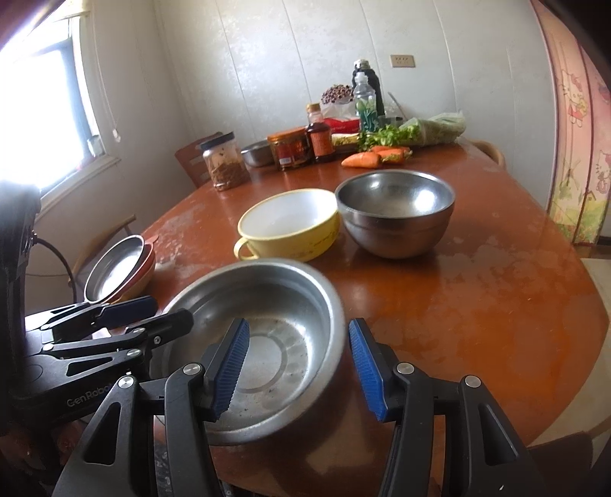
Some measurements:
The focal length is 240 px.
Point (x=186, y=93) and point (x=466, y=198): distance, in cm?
169.9
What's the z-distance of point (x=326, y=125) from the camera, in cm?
49.6
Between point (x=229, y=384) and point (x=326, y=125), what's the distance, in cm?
56.4
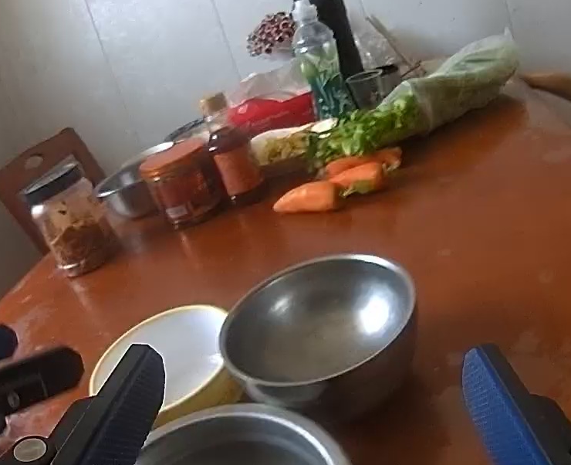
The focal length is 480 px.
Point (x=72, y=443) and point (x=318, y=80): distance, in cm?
73.7
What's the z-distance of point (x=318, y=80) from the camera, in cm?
75.3
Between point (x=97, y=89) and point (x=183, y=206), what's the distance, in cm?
101.4
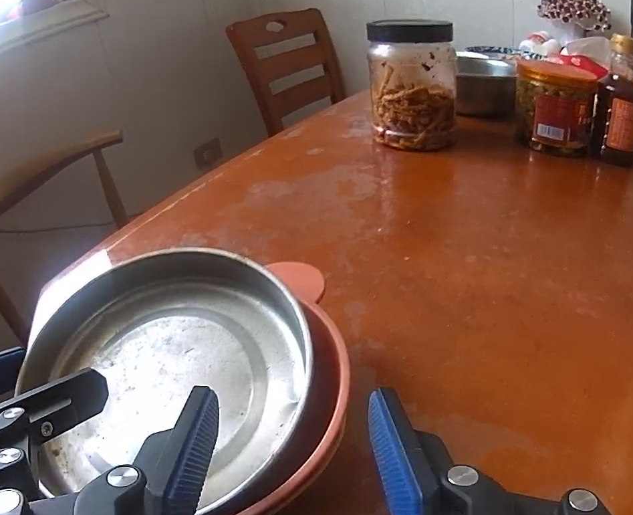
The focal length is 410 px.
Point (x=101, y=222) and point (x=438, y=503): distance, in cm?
109.0
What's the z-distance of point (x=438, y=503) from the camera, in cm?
6.7
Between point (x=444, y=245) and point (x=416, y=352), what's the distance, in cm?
10.3
